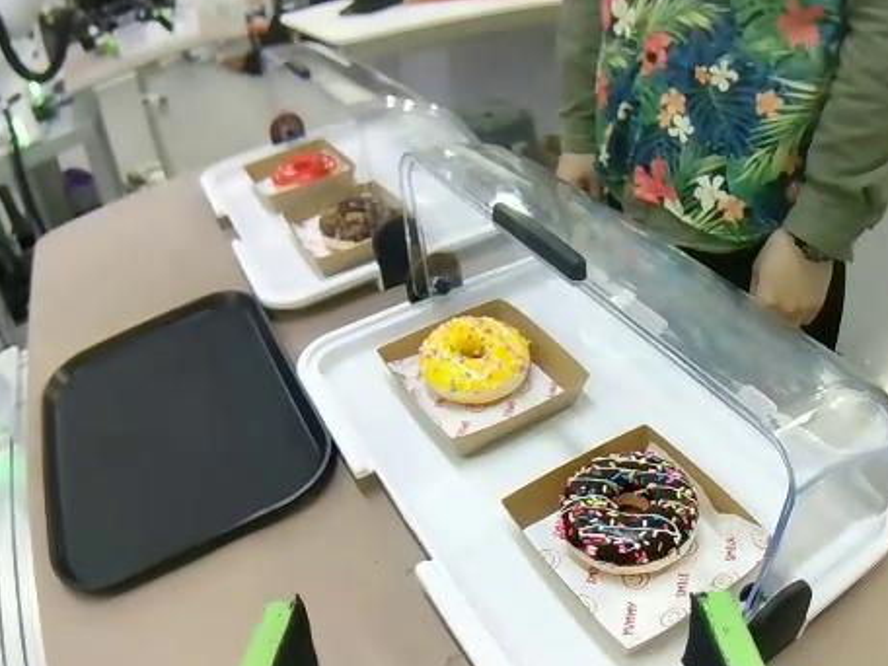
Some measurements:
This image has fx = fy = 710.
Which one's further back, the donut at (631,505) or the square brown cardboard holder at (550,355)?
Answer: the square brown cardboard holder
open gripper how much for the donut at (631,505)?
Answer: about 0.091 metres
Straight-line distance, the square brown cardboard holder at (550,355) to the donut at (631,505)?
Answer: about 0.190 metres
